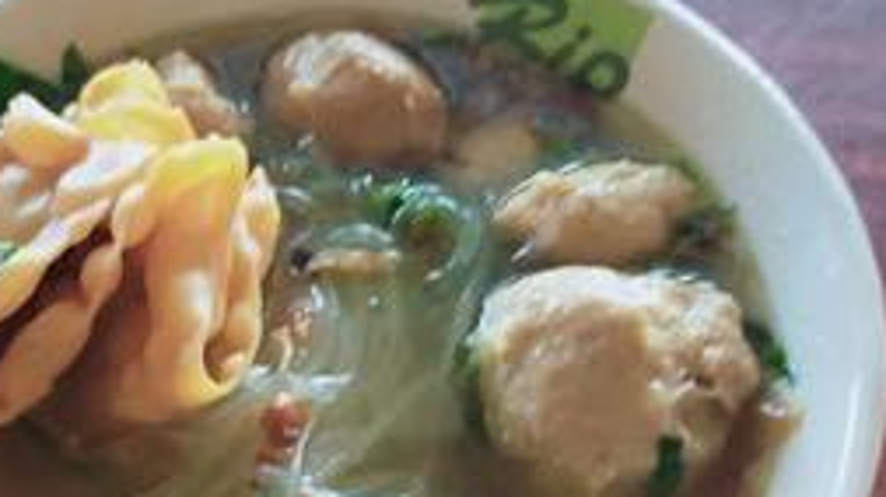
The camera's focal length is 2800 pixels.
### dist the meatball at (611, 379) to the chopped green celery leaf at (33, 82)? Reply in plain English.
Straight-line distance, the meatball at (611, 379) to the chopped green celery leaf at (33, 82): 114 mm.

